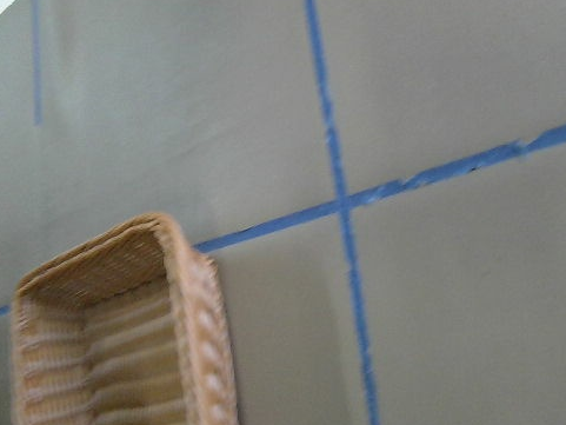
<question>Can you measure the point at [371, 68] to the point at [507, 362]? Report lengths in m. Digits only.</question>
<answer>0.217</answer>
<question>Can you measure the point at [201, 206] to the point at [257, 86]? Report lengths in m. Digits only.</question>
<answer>0.115</answer>
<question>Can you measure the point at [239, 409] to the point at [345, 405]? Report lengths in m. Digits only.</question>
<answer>0.099</answer>
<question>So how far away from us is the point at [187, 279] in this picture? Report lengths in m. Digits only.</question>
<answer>0.394</answer>
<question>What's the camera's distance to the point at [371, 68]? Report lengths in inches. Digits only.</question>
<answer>15.3</answer>
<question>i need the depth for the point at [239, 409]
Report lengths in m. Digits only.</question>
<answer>0.430</answer>
